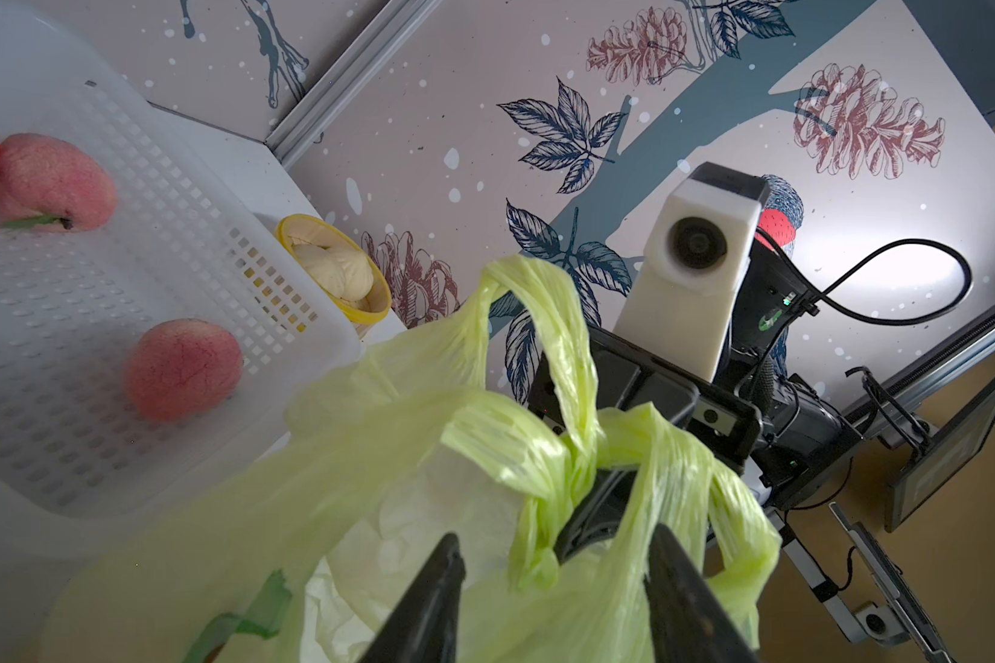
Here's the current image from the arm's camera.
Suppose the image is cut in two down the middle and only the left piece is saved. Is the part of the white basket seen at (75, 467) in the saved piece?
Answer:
yes
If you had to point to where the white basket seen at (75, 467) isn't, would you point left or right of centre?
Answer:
right
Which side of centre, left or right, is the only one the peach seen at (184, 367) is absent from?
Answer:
right
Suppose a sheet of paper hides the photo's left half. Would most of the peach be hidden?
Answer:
yes
